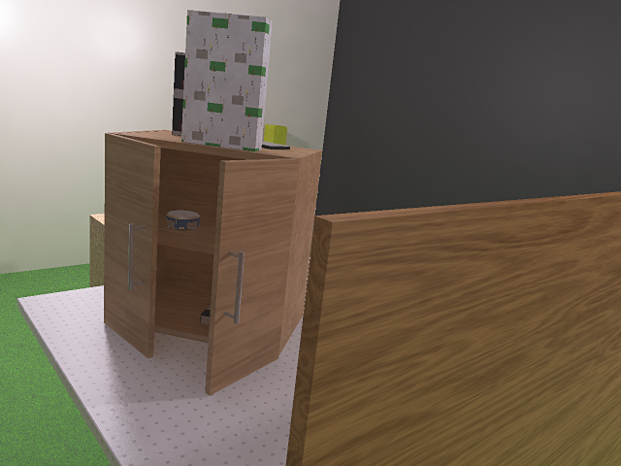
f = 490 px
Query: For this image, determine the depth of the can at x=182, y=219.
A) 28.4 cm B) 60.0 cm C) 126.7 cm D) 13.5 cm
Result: C
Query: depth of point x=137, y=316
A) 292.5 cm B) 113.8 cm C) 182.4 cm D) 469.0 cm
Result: B
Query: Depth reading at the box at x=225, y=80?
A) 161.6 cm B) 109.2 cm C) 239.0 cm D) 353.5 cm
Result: B
